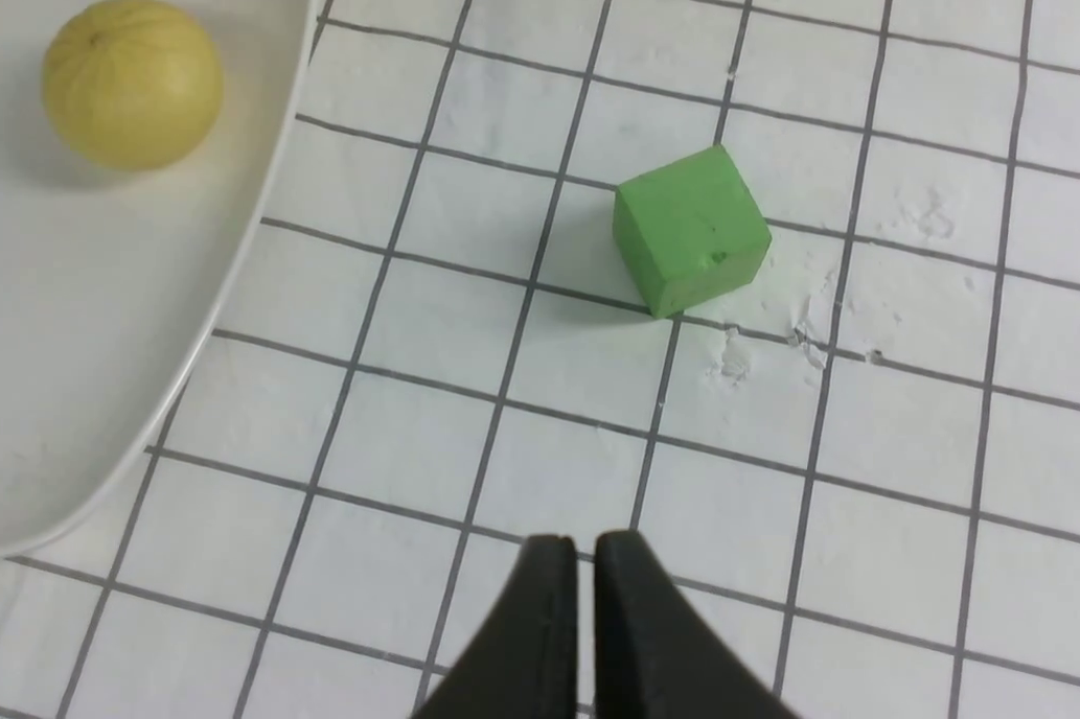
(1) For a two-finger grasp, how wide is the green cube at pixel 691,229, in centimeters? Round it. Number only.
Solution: 4
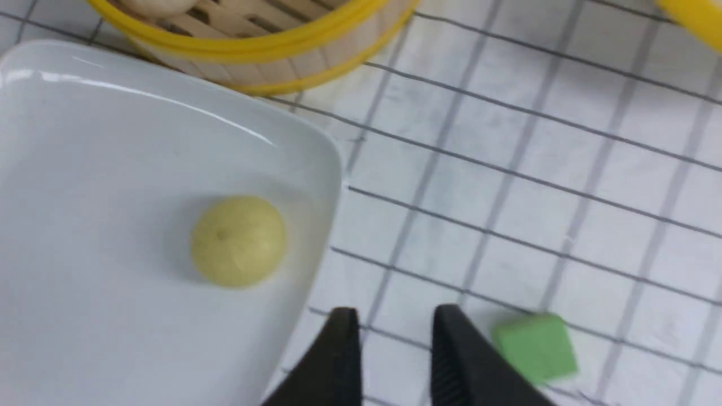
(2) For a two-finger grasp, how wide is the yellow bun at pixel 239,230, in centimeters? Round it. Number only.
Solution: 5
